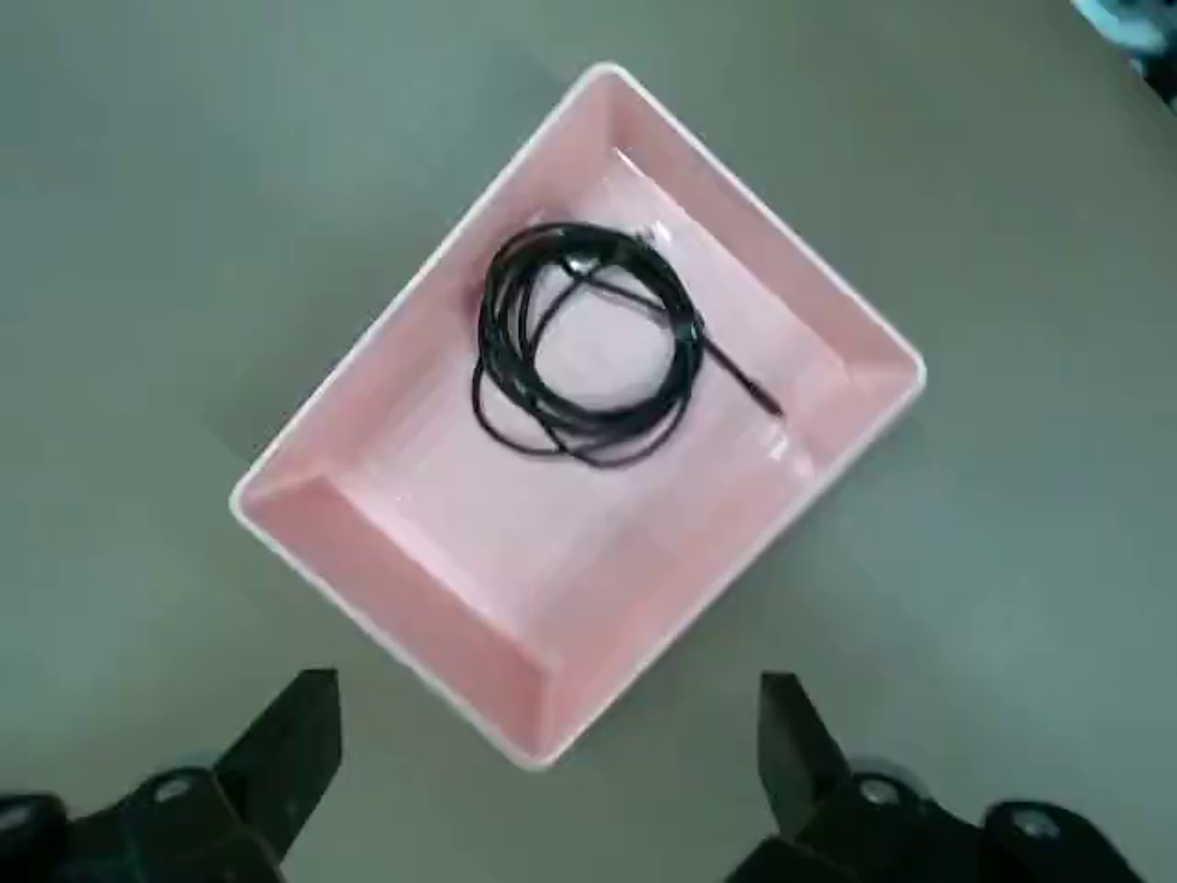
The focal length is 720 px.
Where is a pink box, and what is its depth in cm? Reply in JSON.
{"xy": [528, 584], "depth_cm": 50.7}
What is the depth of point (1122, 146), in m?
0.450
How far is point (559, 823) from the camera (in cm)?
53.5
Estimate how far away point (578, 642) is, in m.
0.512
